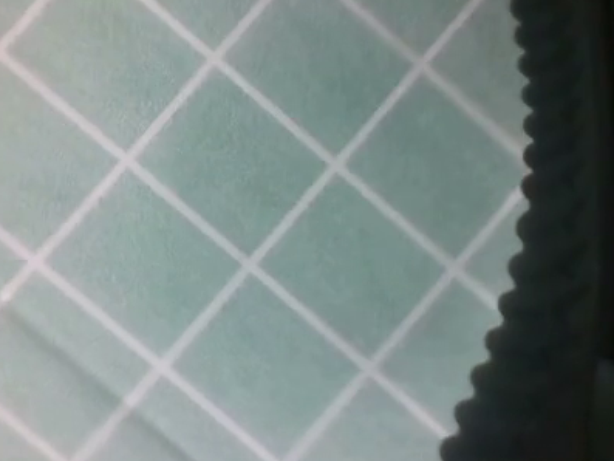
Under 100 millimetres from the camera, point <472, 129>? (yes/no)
no
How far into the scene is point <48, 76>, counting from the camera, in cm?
28.0
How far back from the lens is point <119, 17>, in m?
0.285
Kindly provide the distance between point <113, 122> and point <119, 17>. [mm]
33
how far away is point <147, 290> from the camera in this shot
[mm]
278
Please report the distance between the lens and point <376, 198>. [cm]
29.0
